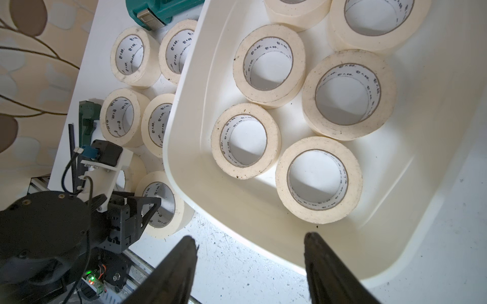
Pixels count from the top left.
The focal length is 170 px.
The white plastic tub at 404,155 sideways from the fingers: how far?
right by 221 millimetres
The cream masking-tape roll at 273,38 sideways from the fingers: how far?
right by 41 millimetres
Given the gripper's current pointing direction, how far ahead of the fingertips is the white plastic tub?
149 millimetres
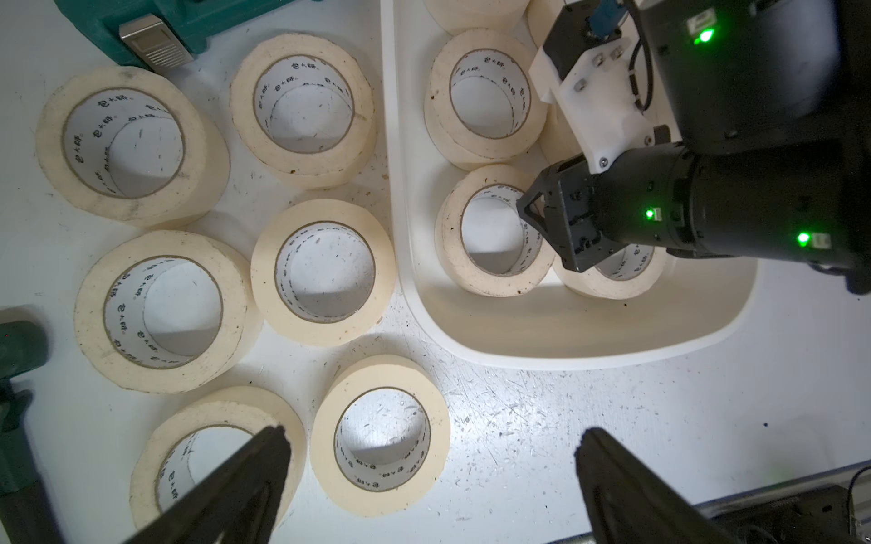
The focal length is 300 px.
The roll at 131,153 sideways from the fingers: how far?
left by 262 millimetres
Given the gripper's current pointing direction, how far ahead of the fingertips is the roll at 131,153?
215 millimetres
